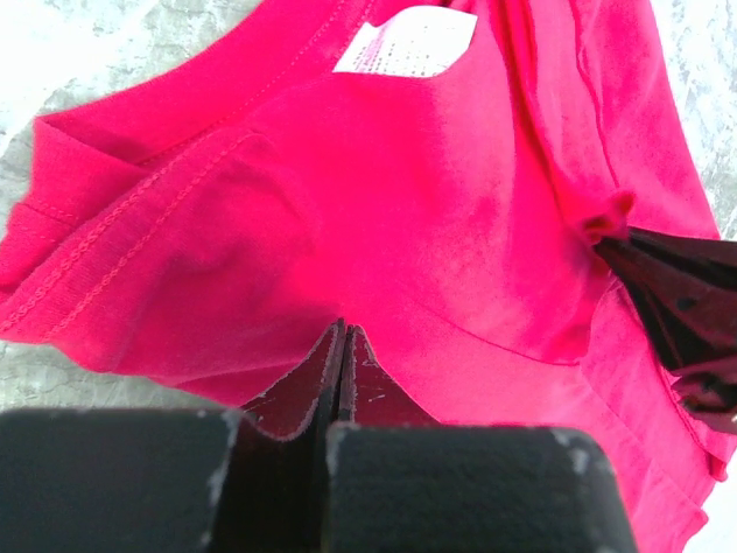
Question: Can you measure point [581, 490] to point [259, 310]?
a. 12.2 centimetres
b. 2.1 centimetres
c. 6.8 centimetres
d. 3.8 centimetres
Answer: a

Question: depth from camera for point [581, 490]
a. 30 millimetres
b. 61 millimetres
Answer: a

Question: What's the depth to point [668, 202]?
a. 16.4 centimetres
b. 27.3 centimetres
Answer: b

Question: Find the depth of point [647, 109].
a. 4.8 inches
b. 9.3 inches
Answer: b

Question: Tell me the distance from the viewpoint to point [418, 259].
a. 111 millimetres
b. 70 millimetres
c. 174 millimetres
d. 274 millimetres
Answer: c

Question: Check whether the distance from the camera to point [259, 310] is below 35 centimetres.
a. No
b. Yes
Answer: b

